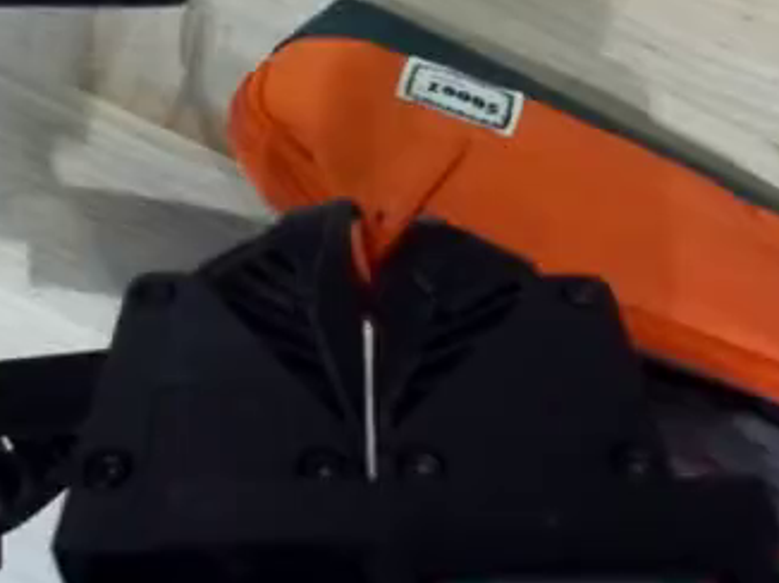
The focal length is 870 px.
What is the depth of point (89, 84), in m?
0.32
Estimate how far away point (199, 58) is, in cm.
31.4
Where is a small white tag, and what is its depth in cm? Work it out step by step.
Pixel: (438, 89)
Opposite edges: (401, 75), (518, 116)
Span in pixels = sqrt((518 - 401)^2 + (116 - 75)^2) = 124 px
Physical span ≈ 3.3 cm
Distance from the camera = focal length * physical span / span in pixels = 870 * 3.3 / 124 = 23.2 cm
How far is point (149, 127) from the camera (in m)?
0.32
